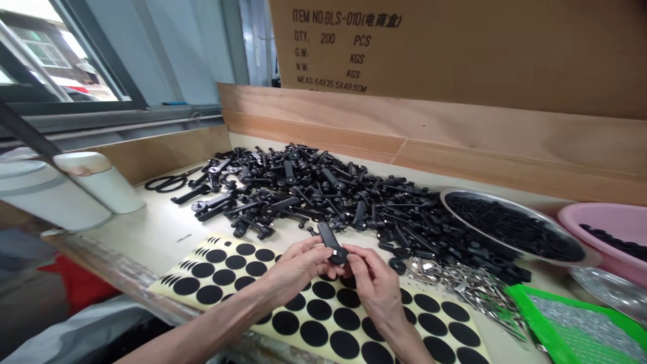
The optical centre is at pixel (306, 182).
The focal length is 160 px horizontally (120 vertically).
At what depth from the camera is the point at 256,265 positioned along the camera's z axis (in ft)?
0.981

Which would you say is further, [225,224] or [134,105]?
[134,105]

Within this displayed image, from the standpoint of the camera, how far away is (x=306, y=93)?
1.597 feet

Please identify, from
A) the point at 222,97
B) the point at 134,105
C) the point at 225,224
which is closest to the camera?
the point at 225,224

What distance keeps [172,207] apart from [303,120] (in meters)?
0.531

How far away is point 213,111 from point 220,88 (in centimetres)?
13.6

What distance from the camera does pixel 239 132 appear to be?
26.81 inches

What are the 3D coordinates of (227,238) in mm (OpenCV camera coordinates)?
(-173, 164, 345)

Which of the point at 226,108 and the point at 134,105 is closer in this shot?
the point at 134,105

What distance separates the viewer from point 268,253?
1.043 feet

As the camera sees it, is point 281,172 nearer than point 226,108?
Yes

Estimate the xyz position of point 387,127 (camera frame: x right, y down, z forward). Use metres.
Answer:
(0.247, -0.216, 0.475)

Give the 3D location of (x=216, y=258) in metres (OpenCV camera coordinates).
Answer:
(-0.172, 0.196, 0.302)

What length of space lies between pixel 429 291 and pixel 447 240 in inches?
5.85

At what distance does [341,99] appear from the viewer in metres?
0.467

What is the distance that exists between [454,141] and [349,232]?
436mm

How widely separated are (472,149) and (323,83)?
18.81 inches

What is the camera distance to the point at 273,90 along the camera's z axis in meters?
0.515

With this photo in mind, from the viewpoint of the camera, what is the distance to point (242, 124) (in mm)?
647

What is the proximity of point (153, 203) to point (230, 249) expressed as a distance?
0.984 ft

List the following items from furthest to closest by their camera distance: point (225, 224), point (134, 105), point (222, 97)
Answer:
point (222, 97) > point (134, 105) > point (225, 224)

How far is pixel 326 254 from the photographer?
0.796 feet

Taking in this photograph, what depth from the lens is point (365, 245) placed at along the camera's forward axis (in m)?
0.367
